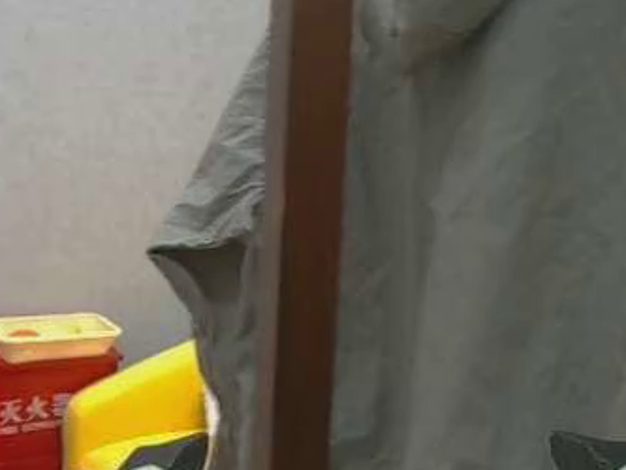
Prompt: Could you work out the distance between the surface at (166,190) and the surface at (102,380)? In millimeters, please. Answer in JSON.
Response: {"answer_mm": 556}

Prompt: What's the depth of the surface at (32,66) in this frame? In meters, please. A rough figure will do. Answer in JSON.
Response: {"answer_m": 1.80}

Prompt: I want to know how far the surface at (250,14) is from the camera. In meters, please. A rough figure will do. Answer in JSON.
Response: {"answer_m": 2.12}

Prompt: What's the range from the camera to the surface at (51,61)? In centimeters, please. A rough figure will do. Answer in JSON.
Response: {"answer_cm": 182}

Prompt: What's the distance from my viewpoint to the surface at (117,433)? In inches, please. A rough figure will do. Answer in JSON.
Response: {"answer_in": 65}

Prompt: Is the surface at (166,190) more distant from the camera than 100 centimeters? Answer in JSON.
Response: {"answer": true}

